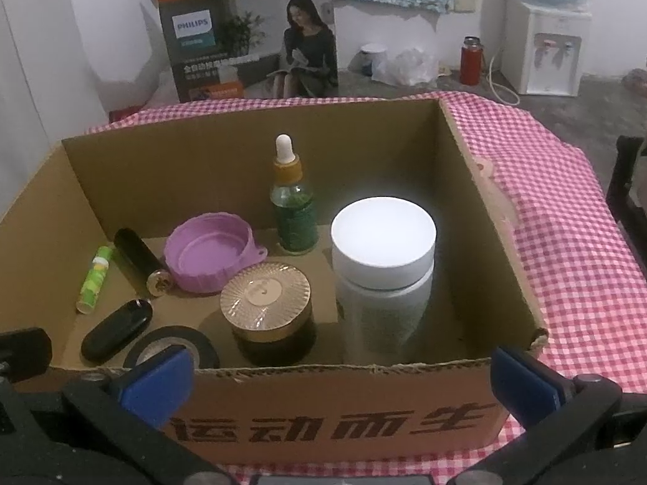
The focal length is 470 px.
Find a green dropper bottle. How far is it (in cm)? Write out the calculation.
Location: (293, 212)
Endpoints: (270, 197), (309, 190)
Span in pixels = sqrt((309 - 270)^2 + (197 - 190)^2) = 40 px
Real span: about 2.9 cm
Distance = focal length * real span / span in pixels = 470 * 2.9 / 40 = 34.1 cm
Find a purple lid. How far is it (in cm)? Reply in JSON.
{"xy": [212, 253], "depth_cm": 35.8}
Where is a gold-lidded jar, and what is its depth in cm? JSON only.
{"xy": [267, 303], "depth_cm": 27.1}
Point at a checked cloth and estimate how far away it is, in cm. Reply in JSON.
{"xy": [584, 250], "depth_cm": 33.5}
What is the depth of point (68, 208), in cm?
32.7
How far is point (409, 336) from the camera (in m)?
0.241
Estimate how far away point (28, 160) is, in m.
1.169
